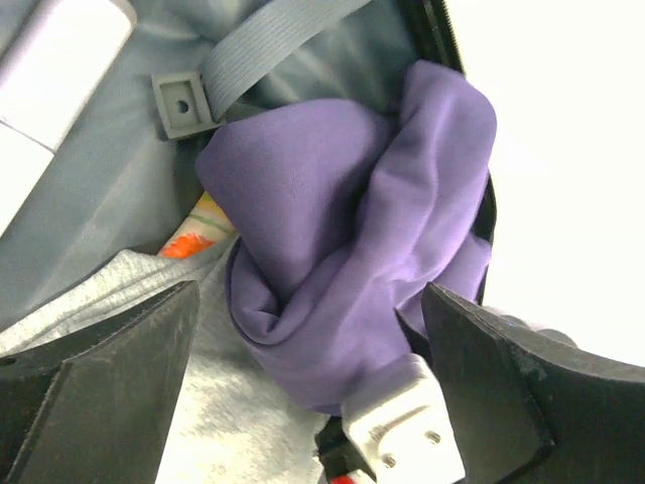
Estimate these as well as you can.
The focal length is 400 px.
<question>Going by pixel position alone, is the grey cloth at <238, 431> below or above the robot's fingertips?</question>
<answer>Below.</answer>
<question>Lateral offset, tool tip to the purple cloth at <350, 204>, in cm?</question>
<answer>Right 1.9 centimeters.</answer>
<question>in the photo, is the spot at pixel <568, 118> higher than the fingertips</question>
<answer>Yes.</answer>
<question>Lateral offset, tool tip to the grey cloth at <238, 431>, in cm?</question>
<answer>Left 4.0 centimeters.</answer>
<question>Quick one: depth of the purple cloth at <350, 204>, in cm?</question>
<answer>19.6 centimeters.</answer>
